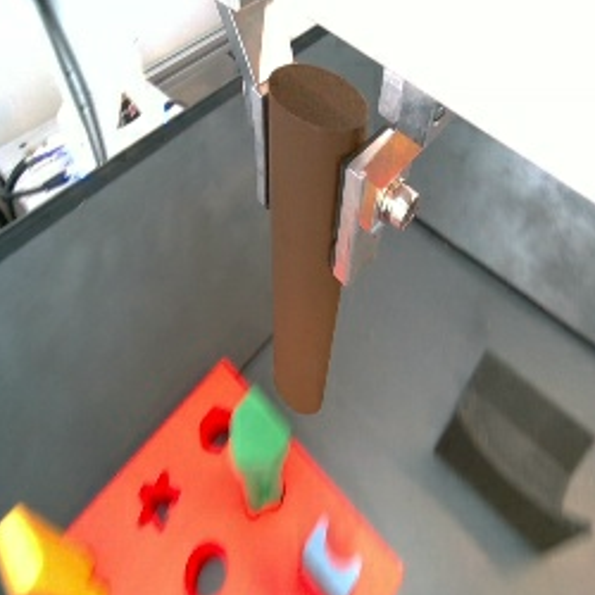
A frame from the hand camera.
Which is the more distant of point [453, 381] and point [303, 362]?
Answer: point [453, 381]
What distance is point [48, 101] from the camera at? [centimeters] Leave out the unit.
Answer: 75.0
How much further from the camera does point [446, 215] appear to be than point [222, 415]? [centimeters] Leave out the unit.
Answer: 16.6
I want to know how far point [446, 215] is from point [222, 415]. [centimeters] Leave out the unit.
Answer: 38.6
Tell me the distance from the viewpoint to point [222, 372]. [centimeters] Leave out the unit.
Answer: 39.6
